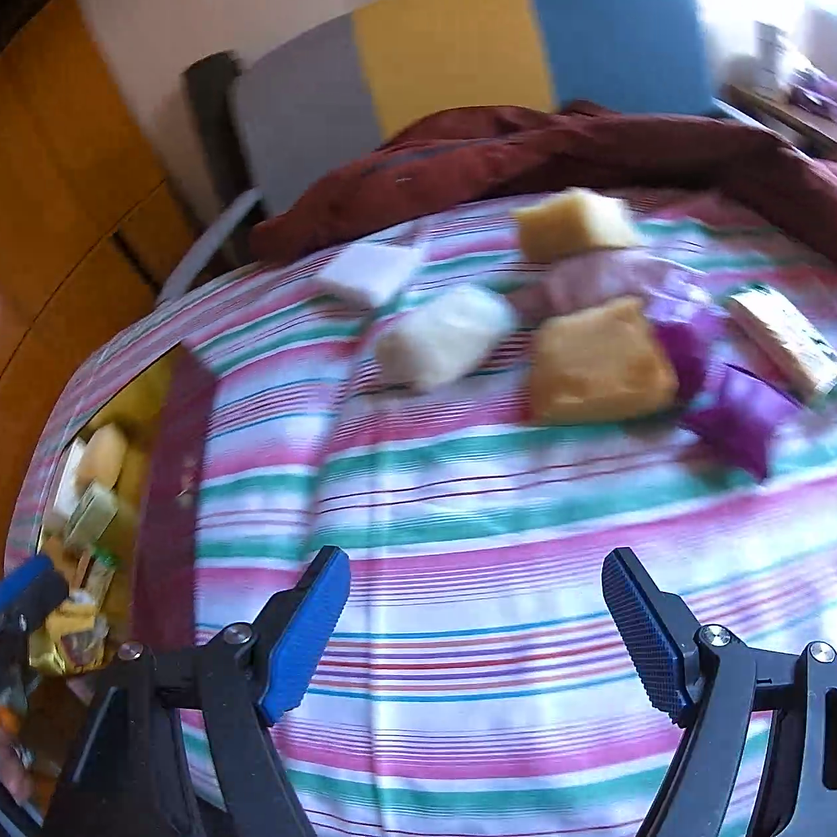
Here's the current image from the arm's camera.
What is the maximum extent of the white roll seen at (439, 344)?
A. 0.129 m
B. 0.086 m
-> B. 0.086 m
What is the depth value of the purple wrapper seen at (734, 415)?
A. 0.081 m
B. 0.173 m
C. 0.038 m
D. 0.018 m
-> B. 0.173 m
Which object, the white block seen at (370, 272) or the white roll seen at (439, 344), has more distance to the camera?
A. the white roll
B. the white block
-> B. the white block
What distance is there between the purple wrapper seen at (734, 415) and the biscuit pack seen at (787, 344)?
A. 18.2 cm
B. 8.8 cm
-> B. 8.8 cm
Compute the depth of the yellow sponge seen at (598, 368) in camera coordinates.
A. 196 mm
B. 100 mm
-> A. 196 mm
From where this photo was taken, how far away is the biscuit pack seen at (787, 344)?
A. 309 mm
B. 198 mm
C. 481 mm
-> B. 198 mm
